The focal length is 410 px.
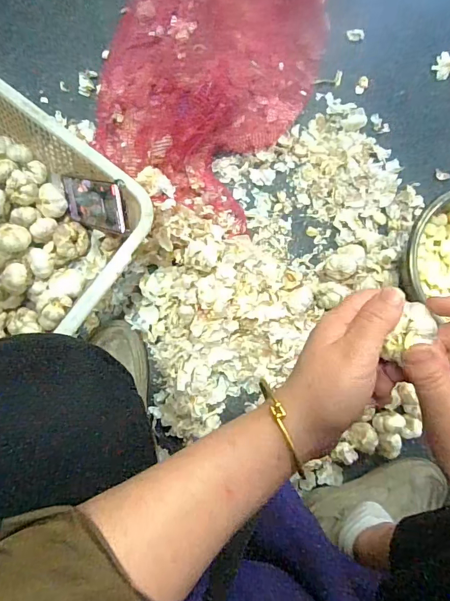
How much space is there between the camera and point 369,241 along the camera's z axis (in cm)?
73.2

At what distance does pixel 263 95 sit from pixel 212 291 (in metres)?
0.368

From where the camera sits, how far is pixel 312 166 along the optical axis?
0.743 meters

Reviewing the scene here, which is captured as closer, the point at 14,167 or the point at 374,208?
the point at 14,167

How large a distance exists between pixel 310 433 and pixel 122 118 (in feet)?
2.128

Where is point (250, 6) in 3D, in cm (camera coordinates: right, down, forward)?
(4.7, -54.2, 73.9)

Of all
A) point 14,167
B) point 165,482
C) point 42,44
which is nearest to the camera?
point 165,482

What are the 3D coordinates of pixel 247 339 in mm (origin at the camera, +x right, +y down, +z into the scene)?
(39, 66, 703)

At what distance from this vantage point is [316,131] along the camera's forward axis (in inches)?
29.65

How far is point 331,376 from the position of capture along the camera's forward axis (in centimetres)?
25.4

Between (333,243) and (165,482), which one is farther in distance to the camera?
(333,243)

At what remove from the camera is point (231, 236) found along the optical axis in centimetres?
70.4

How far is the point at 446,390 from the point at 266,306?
440 millimetres

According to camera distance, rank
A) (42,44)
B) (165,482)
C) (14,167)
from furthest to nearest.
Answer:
(42,44)
(14,167)
(165,482)

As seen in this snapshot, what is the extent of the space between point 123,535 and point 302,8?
0.859 metres

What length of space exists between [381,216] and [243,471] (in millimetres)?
631

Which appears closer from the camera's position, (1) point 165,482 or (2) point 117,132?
(1) point 165,482

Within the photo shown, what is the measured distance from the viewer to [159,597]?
227 mm

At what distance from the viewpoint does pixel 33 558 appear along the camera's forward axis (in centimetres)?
21.2

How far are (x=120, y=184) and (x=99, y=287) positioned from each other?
0.487 ft

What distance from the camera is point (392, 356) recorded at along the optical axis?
0.880 ft

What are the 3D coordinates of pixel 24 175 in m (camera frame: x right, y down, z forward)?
(-0.320, -0.199, 0.636)

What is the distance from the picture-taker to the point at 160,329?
2.254 feet
